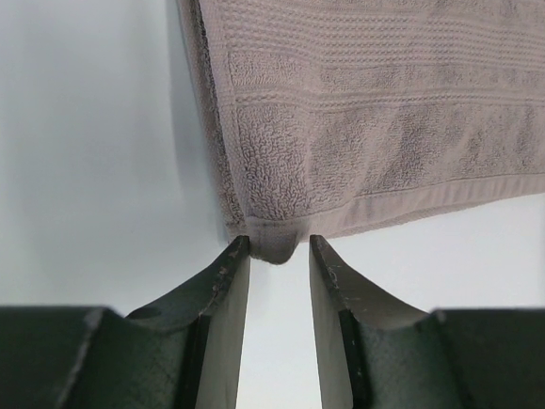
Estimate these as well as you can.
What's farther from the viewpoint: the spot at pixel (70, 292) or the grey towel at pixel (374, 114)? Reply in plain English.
It would be the grey towel at pixel (374, 114).
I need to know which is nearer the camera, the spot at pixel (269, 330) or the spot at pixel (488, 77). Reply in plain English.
The nearer one is the spot at pixel (269, 330).
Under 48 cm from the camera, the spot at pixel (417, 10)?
yes
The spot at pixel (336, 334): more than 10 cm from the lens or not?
no
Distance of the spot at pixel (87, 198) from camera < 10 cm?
no
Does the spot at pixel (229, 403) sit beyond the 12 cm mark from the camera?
no
